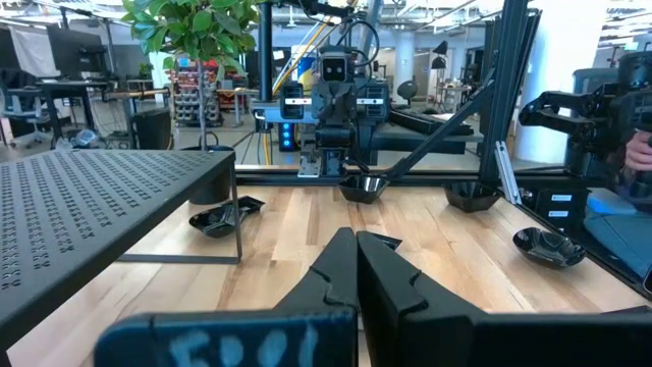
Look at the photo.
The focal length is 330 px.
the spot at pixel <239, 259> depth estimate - 45 cm
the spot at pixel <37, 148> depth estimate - 302 cm
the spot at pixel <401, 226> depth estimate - 56 cm
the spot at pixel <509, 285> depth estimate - 41 cm
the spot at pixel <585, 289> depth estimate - 40 cm
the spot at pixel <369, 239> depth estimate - 10 cm
